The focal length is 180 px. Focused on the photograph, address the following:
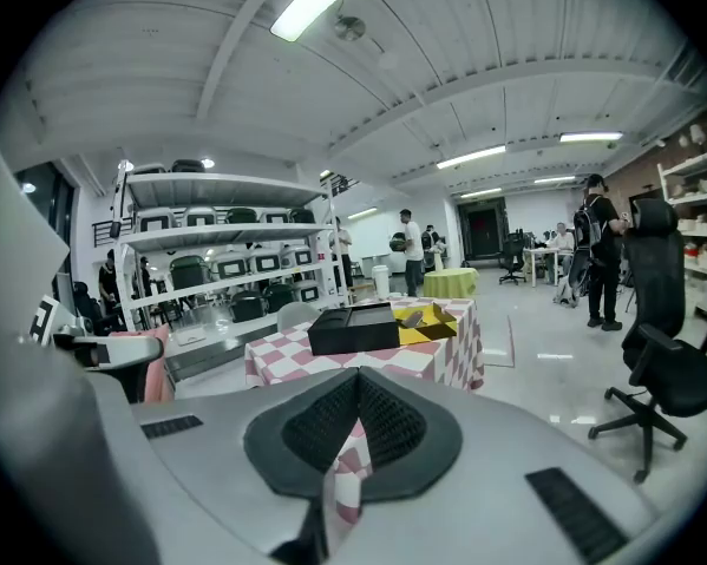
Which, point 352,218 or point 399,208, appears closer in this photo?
point 399,208

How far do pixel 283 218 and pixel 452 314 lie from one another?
1830 mm

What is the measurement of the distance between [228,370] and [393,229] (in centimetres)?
515.3

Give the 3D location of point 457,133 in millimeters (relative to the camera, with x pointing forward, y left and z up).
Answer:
(2207, -1725, 2513)

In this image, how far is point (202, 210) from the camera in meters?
1.249

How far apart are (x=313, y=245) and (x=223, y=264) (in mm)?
1143

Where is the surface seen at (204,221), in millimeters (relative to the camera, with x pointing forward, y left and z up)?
(1272, 1308, 534)

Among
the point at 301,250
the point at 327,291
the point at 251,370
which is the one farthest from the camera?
the point at 327,291

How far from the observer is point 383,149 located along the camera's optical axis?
2777mm

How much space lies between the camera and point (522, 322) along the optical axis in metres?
1.703

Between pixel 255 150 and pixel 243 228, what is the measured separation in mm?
1628

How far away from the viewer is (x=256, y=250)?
159.4 centimetres

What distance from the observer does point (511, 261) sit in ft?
10.464

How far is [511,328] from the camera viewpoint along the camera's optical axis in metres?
1.675

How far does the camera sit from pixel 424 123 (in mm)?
2036

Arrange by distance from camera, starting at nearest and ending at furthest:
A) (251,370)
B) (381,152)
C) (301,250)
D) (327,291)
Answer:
(251,370) → (301,250) → (327,291) → (381,152)

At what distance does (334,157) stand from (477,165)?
3405 mm

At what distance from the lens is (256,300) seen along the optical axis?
1543 millimetres

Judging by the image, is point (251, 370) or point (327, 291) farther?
point (327, 291)

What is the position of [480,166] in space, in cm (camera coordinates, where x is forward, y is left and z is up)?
(327.8, -305.4, 280.6)

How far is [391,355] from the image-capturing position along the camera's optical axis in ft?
1.461

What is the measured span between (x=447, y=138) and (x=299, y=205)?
2.801m

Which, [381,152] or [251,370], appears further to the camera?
[381,152]
